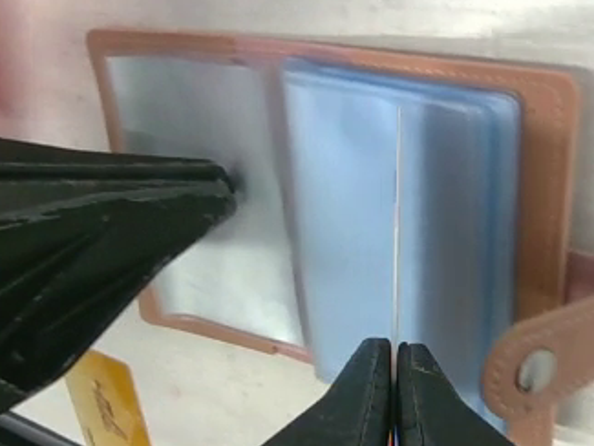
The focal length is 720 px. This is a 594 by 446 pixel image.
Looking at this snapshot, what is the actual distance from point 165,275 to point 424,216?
13.0cm

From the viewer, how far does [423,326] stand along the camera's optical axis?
0.599 feet

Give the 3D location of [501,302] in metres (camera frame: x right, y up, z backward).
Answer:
(0.050, -0.019, -0.170)

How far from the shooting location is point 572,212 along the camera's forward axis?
161 millimetres

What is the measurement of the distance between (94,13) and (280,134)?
0.249ft

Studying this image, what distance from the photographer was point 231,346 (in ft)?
0.88

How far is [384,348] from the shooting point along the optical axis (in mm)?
139

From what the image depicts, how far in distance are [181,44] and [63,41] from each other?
56 millimetres

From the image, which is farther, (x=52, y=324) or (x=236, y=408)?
(x=236, y=408)

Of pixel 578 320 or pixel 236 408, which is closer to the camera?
pixel 578 320

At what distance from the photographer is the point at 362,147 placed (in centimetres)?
17.4

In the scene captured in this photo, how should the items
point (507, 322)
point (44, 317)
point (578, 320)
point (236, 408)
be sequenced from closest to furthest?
point (578, 320) → point (507, 322) → point (44, 317) → point (236, 408)

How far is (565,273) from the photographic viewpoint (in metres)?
0.17

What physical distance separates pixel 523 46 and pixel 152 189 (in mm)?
106

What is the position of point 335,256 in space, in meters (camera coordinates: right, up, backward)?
(0.011, -0.009, -0.193)

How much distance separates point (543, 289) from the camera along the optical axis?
16.6 cm

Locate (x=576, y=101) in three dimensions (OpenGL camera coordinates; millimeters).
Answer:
(60, 26, -149)

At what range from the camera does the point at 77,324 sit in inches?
8.37

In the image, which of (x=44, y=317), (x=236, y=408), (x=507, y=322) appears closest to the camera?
(x=507, y=322)

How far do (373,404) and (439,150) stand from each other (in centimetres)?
7.4

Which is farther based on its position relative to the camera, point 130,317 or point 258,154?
point 130,317

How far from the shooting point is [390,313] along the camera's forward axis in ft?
0.61
